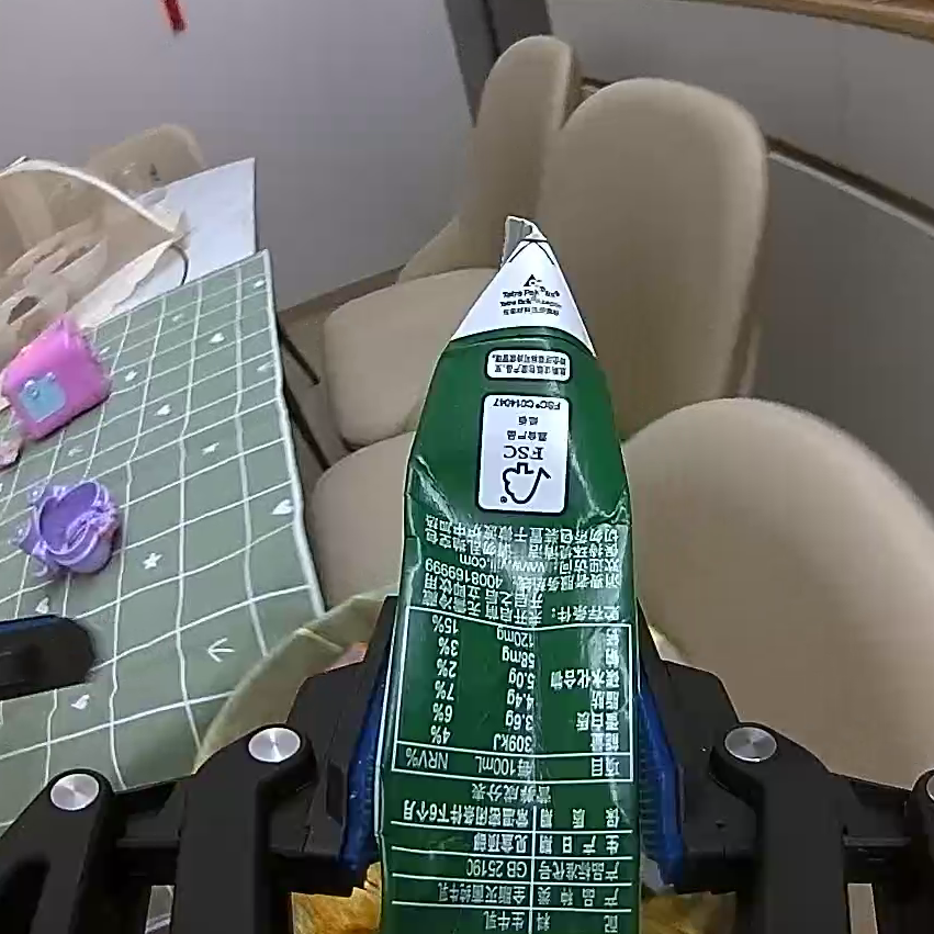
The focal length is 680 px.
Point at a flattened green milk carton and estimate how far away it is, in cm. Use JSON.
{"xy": [518, 546], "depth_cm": 9.8}
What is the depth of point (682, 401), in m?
0.620
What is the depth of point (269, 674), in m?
0.272
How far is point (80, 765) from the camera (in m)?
0.283
